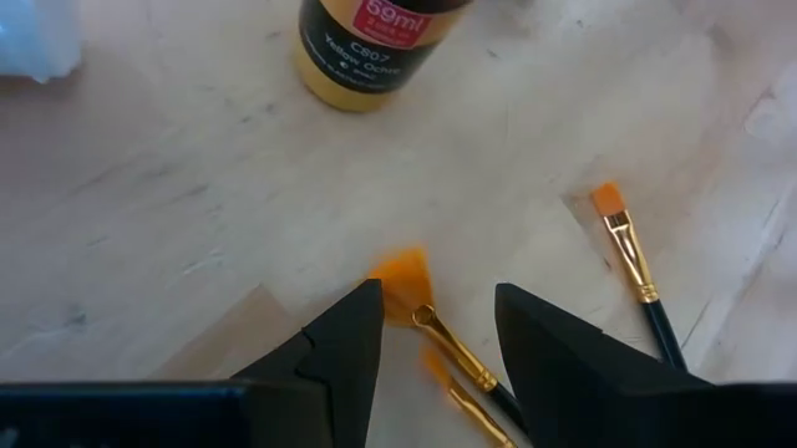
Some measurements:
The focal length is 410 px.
Versus the thin paintbrush seen at (607, 198), is the ochre bottle seen at (369, 39) closer or farther in camera depth?
[A] closer
[B] farther
Answer:
A
In the picture, does the path from the thin paintbrush seen at (607, 198) to the ochre bottle seen at (369, 39) go down or up?
[A] up
[B] down
Answer:
A
Would the gripper have to move left to line up with the thin paintbrush seen at (607, 198)?
[A] Yes
[B] No
Answer:
B
Imagine someone sliding the ochre bottle seen at (369, 39) over to the thin paintbrush seen at (607, 198). Right or left, in the image?
[A] right
[B] left
Answer:
A
